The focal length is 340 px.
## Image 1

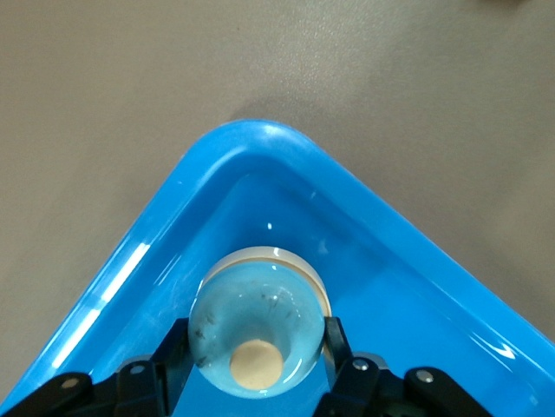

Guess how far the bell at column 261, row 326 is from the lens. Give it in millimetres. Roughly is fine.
121

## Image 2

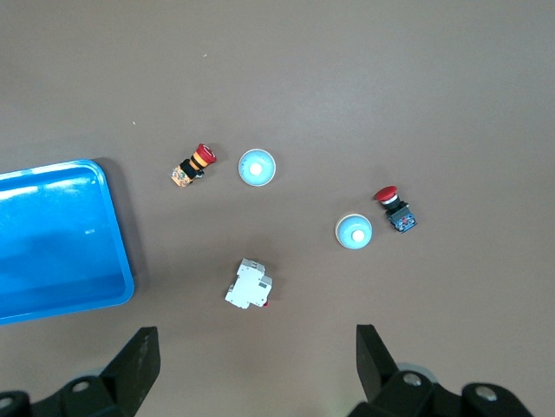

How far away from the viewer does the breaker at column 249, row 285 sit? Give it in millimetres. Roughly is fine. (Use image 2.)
591

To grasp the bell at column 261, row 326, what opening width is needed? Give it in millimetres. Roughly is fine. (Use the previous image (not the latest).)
54

